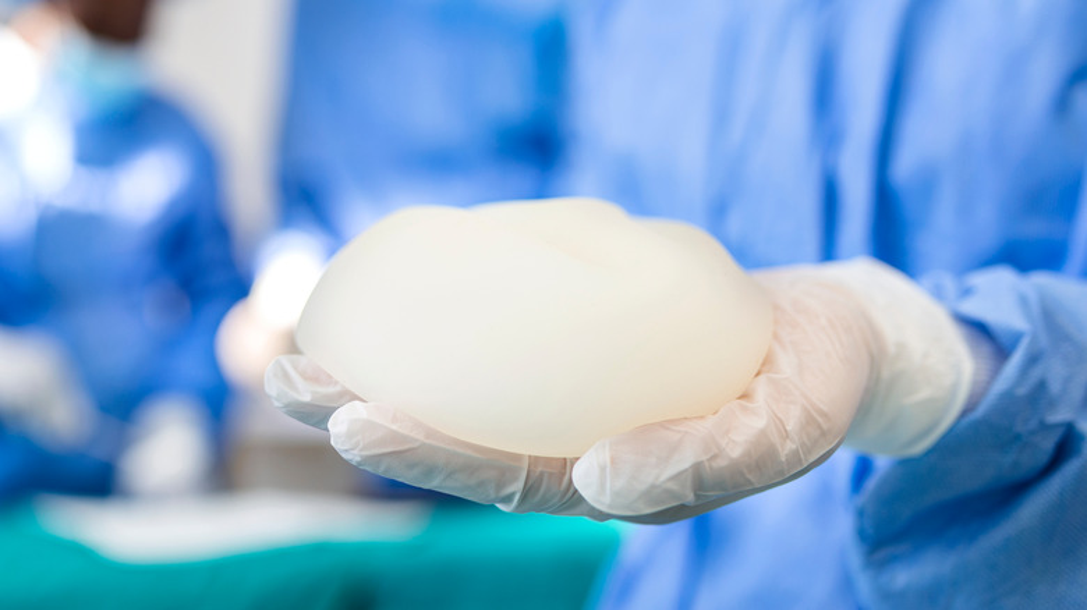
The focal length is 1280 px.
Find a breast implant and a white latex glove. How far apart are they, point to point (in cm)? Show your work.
Breast implant: pixel (535, 323), depth ≈ 36.5 cm
White latex glove: pixel (711, 460), depth ≈ 35.3 cm
Difference across the image ≈ 6.1 cm
Depth difference = 36.5 - 35.3 = 1.2 cm
Total distance = √(difference across the image² + depth difference²) = √(6.1² + 1.2²) = 6.2 cm
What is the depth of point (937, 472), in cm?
41.9
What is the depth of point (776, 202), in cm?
48.6
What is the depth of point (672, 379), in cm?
37.0
